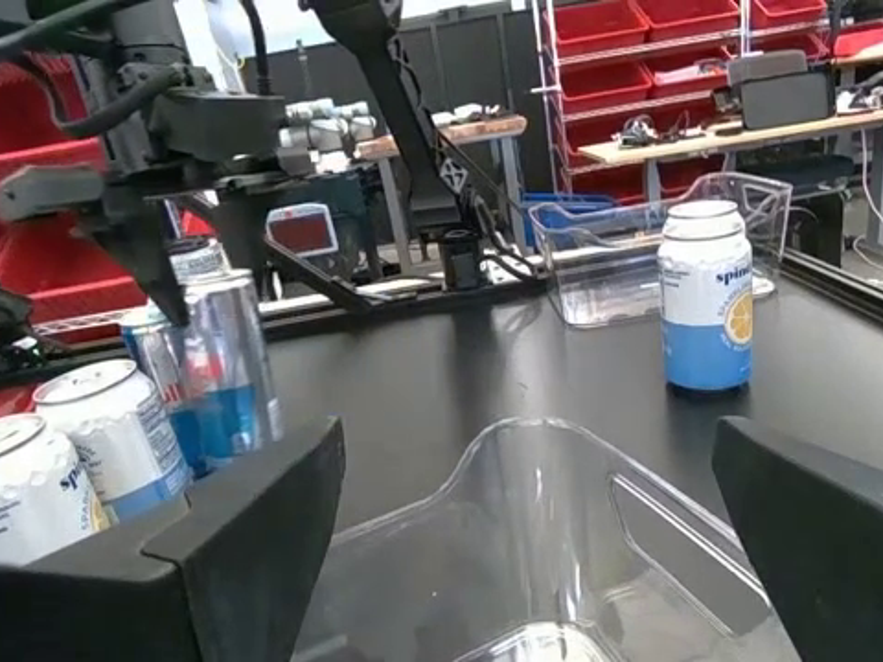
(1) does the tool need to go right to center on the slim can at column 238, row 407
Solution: No.
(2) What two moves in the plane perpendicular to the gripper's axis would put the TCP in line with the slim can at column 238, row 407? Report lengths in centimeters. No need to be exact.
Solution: left: 17 and down: 13
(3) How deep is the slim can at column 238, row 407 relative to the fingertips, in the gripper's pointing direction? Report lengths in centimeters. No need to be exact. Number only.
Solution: 25
